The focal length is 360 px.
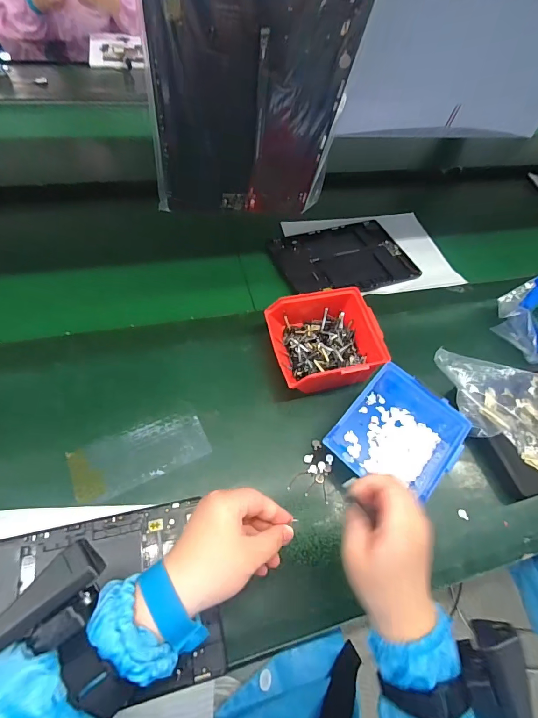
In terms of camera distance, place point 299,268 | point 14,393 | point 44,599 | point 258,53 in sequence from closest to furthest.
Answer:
point 44,599 → point 258,53 → point 14,393 → point 299,268

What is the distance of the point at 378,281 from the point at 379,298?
3.2 centimetres

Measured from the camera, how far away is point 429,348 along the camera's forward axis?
56.9 centimetres

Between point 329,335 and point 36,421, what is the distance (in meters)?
0.384

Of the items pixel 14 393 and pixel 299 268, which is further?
pixel 299 268

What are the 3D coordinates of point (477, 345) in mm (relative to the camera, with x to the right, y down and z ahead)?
(333, -22, 581)

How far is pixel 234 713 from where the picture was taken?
14.73 inches

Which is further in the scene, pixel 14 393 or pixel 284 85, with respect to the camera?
pixel 14 393

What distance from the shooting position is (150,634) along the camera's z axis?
0.240m

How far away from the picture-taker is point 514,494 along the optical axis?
0.439 metres

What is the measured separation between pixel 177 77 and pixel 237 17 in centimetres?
5.9

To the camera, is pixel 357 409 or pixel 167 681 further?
pixel 357 409

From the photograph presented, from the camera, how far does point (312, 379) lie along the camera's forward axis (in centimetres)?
44.6

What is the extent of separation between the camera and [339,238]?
2.173 feet

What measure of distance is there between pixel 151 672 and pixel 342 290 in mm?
443

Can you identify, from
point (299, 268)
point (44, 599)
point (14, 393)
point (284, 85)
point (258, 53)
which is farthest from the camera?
point (299, 268)

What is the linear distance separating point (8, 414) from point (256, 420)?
290 millimetres

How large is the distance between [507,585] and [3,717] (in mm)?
1142

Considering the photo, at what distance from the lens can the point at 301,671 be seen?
1.517ft

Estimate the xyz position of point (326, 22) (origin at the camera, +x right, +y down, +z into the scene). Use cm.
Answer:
(4.1, -24.1, 26.1)

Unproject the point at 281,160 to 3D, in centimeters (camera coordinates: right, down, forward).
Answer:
(1.3, -19.8, 36.3)

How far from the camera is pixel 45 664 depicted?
0.735ft

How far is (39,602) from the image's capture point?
0.234 m
